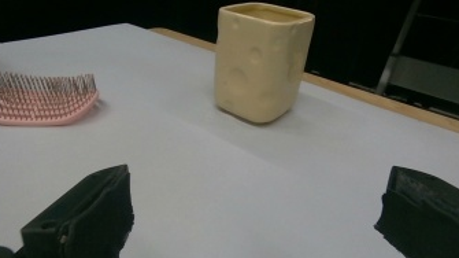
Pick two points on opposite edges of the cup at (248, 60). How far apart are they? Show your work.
Real size ≈ 9.7 cm
Endpoints: (215, 54), (302, 72)
Size in pixels = √((302 − 215)² + (72 − 54)²) = 89 px
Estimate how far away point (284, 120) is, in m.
0.359
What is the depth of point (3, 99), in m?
0.310
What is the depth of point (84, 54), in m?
0.481
